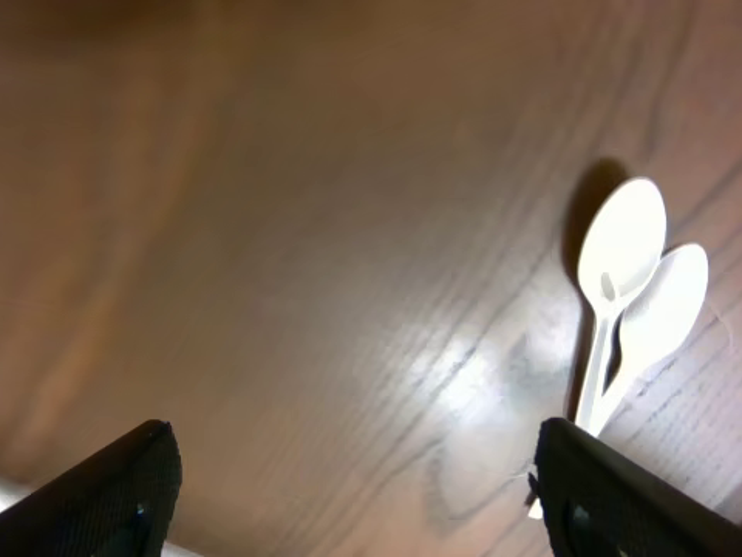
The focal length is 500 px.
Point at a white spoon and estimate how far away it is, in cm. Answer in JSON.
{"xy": [663, 311], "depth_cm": 24.5}
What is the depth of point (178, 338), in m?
0.252
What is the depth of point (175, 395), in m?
0.263
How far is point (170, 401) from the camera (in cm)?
26.4
